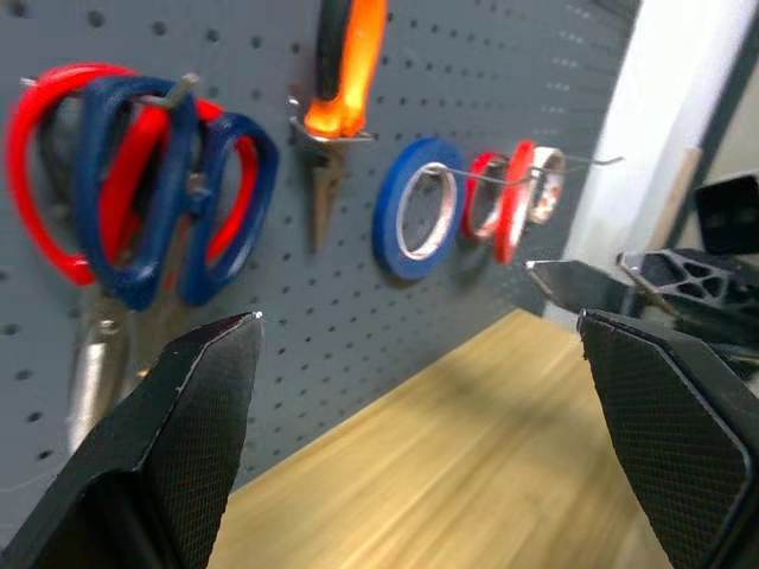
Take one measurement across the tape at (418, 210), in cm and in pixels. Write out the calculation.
Real span ≈ 10.8 cm
Opposite edges: (397, 275), (442, 140)
Apparent span = √((442 - 397)² + (275 - 140)²) = 142 px
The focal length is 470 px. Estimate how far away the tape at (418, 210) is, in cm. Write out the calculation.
Depth = focal length · real span / apparent span = 470 · 10.8 / 142 = 35.7 cm
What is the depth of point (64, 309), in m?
0.203
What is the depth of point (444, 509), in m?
0.354
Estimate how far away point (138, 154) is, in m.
0.150
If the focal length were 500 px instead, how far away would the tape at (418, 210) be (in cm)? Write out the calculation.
Depth = focal length · real span / apparent span = 500 · 10.8 / 142 = 38.0 cm
